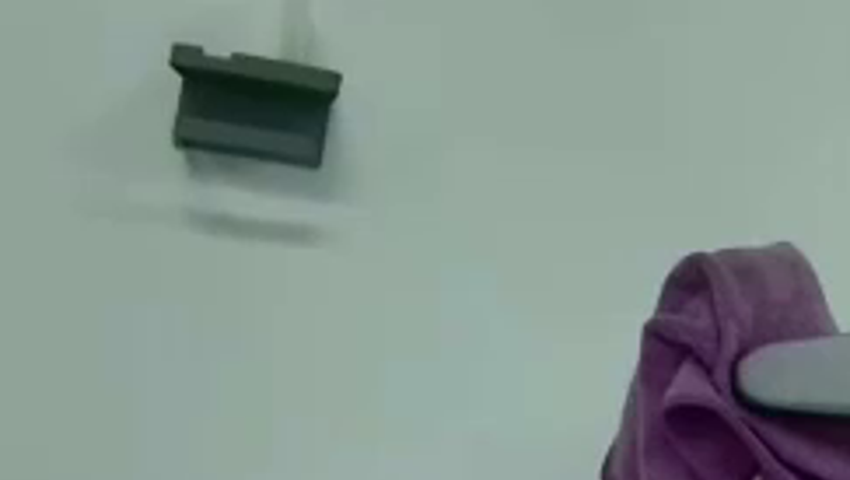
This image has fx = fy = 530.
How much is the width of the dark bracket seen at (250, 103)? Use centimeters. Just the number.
9.5
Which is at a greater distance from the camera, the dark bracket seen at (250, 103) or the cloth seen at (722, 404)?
dark bracket
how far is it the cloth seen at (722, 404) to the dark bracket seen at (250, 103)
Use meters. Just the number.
0.472
